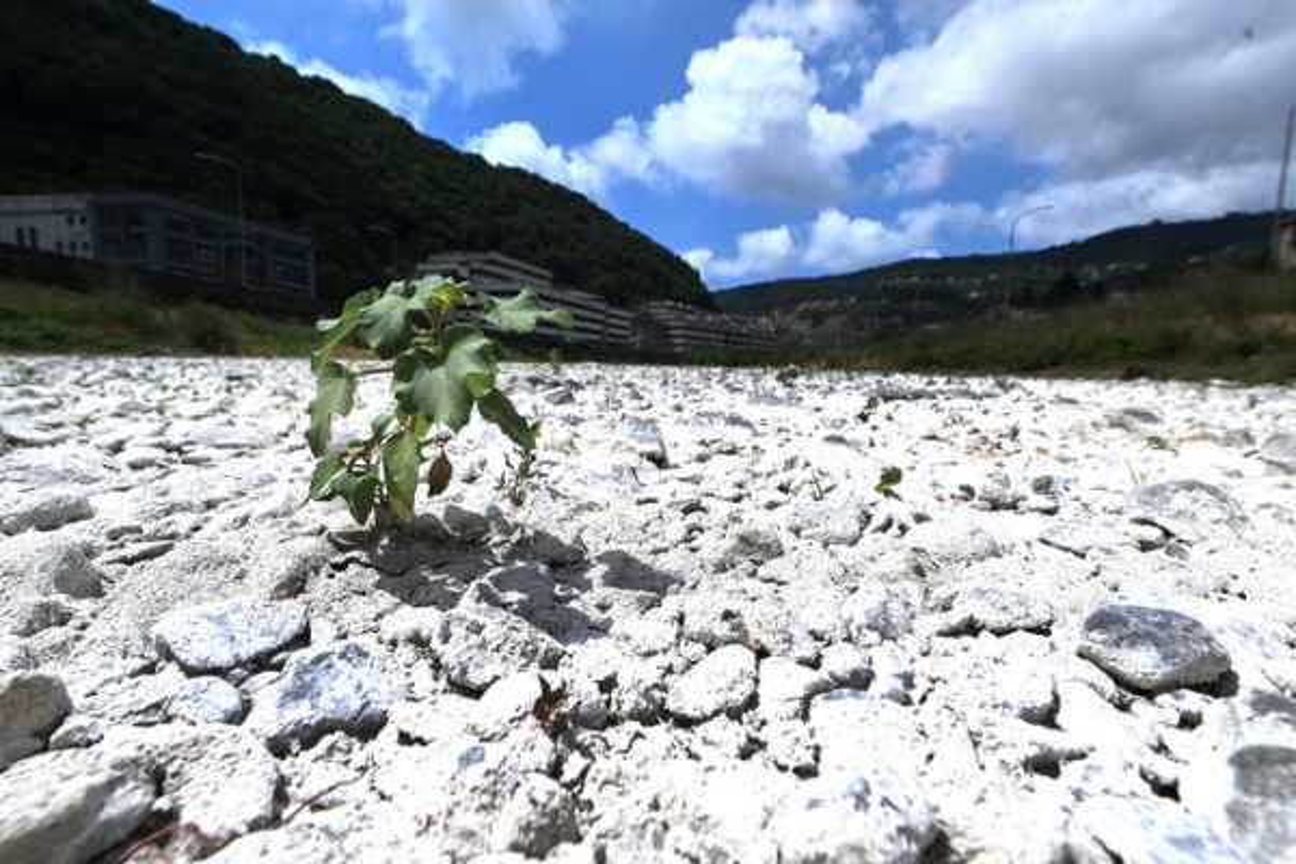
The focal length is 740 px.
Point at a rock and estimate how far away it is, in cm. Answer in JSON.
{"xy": [227, 633], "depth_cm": 42.1}
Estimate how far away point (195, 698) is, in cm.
40.3
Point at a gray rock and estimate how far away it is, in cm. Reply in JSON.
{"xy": [325, 696], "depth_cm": 40.4}
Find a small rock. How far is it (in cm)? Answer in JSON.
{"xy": [1152, 646], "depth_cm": 41.4}
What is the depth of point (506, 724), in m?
0.398
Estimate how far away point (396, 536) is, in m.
0.478
